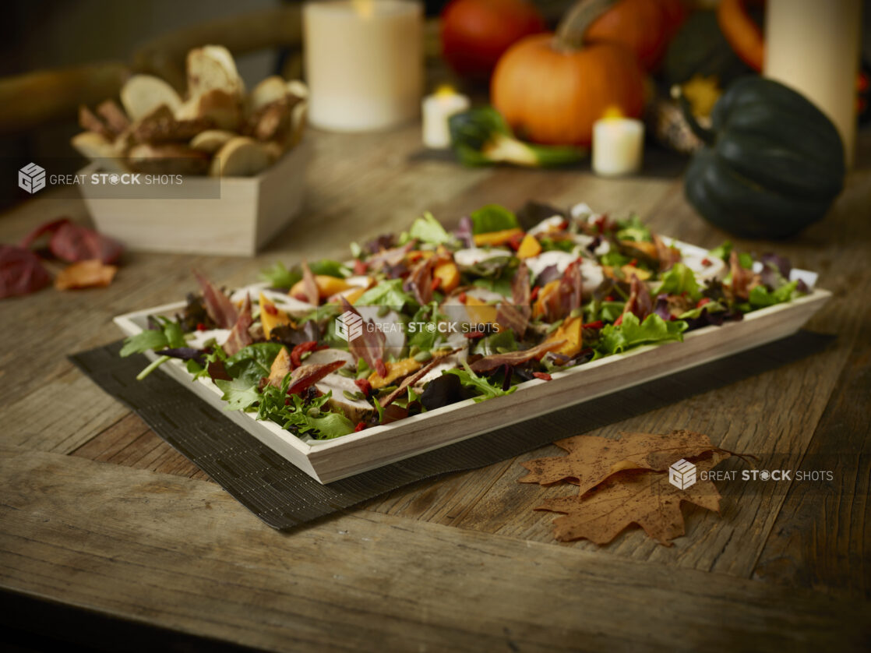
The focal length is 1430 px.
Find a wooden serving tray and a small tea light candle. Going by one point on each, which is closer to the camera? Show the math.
Wooden serving tray: pixel (506, 406), depth ≈ 80.3 cm
Small tea light candle: pixel (618, 145), depth ≈ 129.5 cm
Comparison: 80.3 < 129.5
Answer: wooden serving tray
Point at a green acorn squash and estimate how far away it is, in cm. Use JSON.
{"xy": [764, 162], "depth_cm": 106.9}
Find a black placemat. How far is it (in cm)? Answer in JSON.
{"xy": [315, 498], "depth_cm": 75.7}
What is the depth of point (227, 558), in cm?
72.1
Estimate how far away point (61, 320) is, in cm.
99.1
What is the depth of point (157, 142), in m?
1.044
